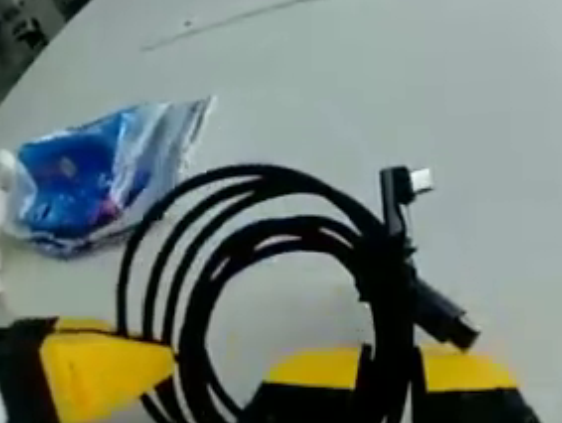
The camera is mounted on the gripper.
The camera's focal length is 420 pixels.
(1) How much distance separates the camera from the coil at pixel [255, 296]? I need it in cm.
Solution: 20.4 centimeters
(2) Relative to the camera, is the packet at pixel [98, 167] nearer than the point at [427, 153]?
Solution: nope
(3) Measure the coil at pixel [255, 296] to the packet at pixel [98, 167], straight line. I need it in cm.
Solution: 17.0 centimeters
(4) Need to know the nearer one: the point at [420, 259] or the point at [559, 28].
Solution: the point at [420, 259]
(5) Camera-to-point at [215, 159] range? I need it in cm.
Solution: 28.1 centimeters
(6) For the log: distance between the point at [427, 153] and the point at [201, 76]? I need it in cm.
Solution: 23.5 centimeters
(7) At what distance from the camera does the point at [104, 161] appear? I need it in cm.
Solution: 28.8 centimeters
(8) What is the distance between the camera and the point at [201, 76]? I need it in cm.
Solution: 36.4 centimeters
